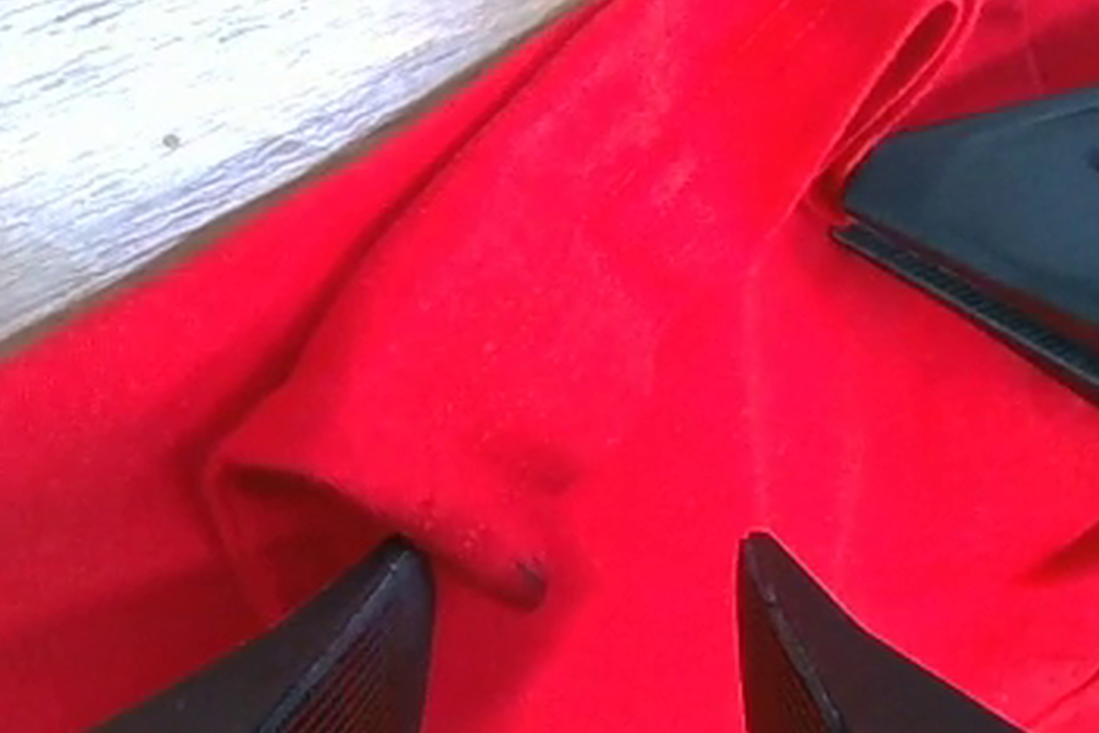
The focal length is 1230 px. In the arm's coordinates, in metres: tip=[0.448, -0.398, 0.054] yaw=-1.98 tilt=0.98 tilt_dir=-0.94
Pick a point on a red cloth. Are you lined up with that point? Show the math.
Red cloth: at (568, 343)
Spot straight below the gripper: (550, 551)
Offset right in the picture ≈ 0.004 m
Offset up in the picture ≈ 0.026 m
Picture right, in the arm's axes = (cos(yaw), sin(yaw)) = (cos(-1.98), sin(-1.98)) = (-0.398, -0.917)
Picture up, in the arm's axes = (-sin(yaw), cos(yaw)) = (0.917, -0.398)
Move = offset right · picture right + offset up · picture up = 0.004 · (-0.398, -0.917) + 0.026 · (0.917, -0.398) = (0.022, -0.014) m
New position = tip + move = (0.448, -0.398) + (0.022, -0.014) = (0.470, -0.412) m
Length of the move = √(0.022² + (-0.014)²) = 0.026 m
Lined up (within 0.02 m)? 0.026 ≥ 0.02, so no
